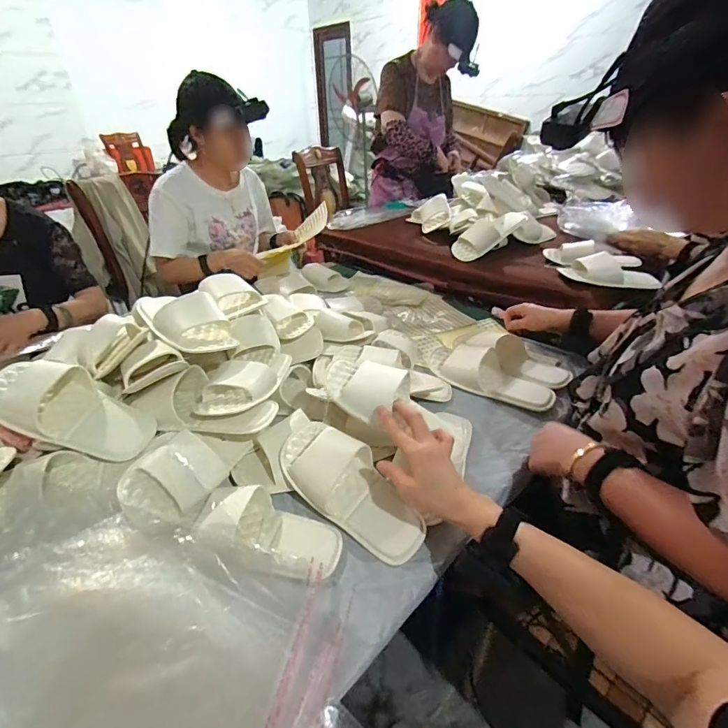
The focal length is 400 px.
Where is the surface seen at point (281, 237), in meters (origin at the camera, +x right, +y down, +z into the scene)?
(-0.270, -0.415, 1.323)

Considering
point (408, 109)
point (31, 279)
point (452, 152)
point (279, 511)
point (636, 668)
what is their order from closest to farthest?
point (636, 668), point (279, 511), point (31, 279), point (408, 109), point (452, 152)

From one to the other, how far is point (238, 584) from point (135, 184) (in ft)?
4.541

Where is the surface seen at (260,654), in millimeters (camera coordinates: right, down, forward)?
(-99, 280, 386)

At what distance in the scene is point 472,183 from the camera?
1272 mm

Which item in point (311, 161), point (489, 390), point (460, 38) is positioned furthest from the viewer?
point (311, 161)

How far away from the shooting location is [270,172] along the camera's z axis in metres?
2.500

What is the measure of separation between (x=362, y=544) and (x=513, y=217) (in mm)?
921

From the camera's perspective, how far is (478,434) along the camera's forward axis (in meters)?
0.663

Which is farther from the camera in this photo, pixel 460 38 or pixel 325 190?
pixel 325 190

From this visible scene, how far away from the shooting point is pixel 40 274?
1.026 metres

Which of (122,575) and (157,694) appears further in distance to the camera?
(122,575)

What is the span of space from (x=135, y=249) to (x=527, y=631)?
1455 millimetres

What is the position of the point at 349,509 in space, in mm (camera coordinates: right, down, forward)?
(-19, 194, 534)

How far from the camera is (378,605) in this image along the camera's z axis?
46.0 centimetres

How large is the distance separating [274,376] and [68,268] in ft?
2.545

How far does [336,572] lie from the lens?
491 mm

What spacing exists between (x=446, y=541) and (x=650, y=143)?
520mm

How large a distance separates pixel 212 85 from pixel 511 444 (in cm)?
108.8

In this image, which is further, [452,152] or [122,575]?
[452,152]

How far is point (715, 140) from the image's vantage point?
0.379 metres

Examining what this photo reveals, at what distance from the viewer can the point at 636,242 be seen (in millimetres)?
1041

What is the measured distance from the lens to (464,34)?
1.289 meters
